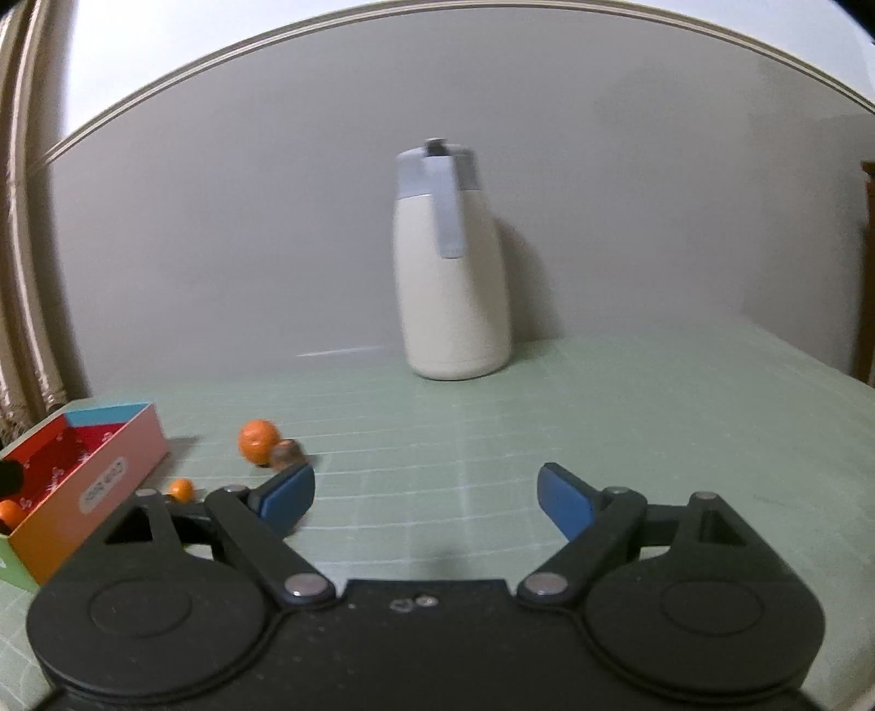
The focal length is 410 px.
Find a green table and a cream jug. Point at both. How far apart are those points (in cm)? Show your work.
Green table: at (602, 415), depth ≈ 34.5 cm
Cream jug: at (451, 284), depth ≈ 42.8 cm
Difference in the image plane ≈ 18.8 cm
Depth difference = 42.8 - 34.5 = 8.3 cm
Total distance = √(difference in the image plane² + depth difference²) = √(18.8² + 8.3²) = 20.6 cm
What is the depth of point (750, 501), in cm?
19.4
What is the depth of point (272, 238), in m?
0.554
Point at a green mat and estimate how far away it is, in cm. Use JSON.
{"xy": [547, 415], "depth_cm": 36.1}
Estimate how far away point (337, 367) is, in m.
0.579
